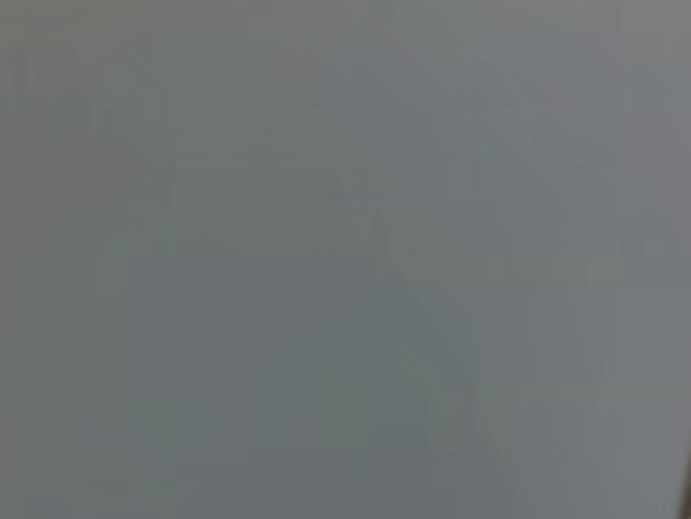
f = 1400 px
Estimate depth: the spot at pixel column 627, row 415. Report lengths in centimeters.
About 47.8 centimeters
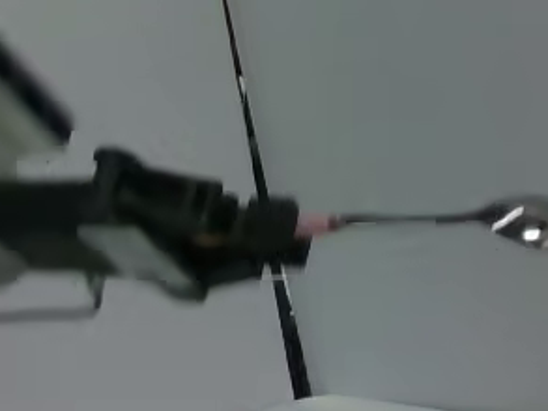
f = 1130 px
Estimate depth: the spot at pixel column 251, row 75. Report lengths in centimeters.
About 104.2 centimeters
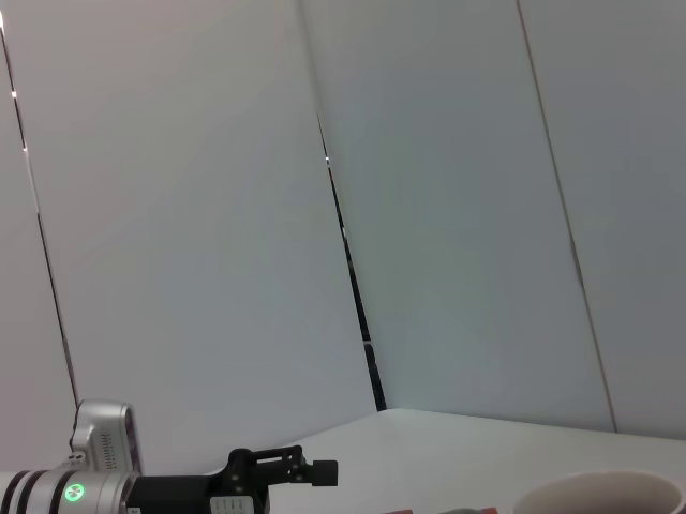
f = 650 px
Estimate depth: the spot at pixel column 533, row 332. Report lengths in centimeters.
About 76.8 centimeters
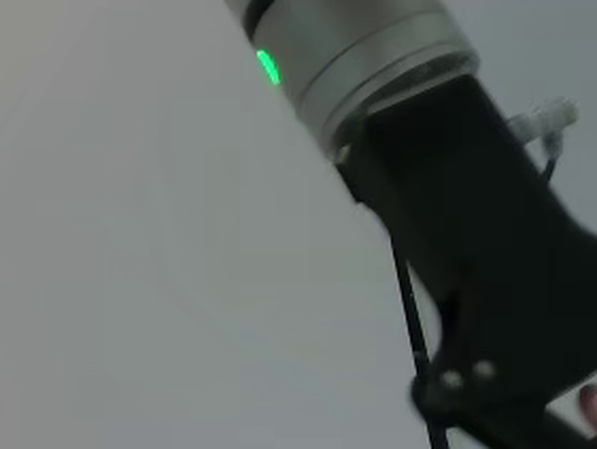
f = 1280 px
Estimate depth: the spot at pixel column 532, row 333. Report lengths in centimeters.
About 34.4 centimeters
